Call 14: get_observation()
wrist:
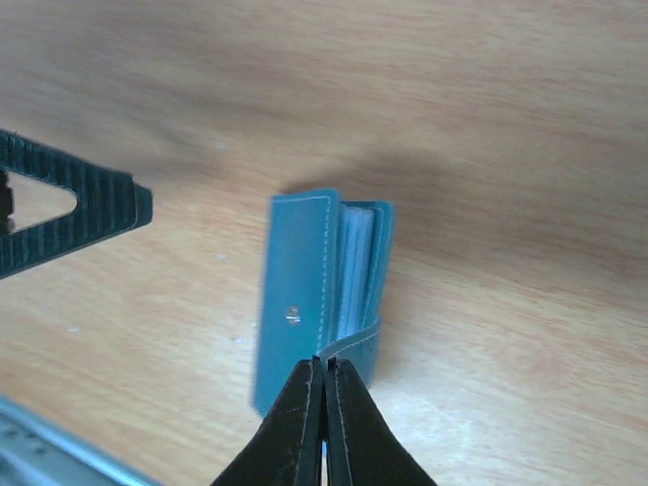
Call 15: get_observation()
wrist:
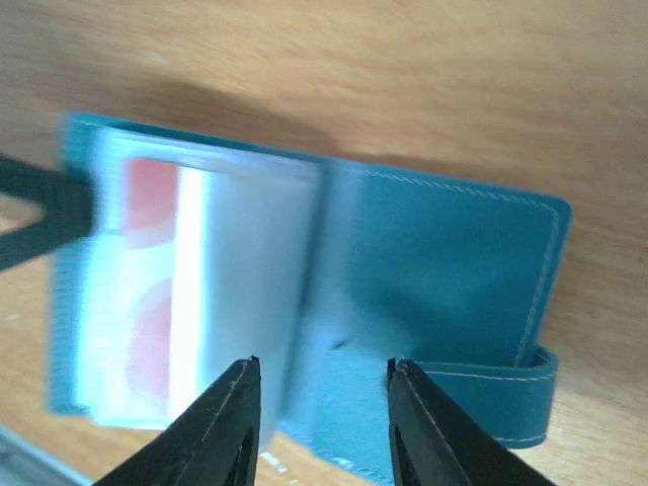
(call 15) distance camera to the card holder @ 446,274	11.2 centimetres
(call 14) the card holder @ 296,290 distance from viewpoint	15.4 centimetres
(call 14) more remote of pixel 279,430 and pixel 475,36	pixel 475,36
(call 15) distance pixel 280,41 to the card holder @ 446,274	9.6 centimetres
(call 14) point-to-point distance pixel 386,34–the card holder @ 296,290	13.2 centimetres
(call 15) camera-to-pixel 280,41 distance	13.7 centimetres
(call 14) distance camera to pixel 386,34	19.3 centimetres
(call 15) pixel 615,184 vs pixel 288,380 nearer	pixel 615,184
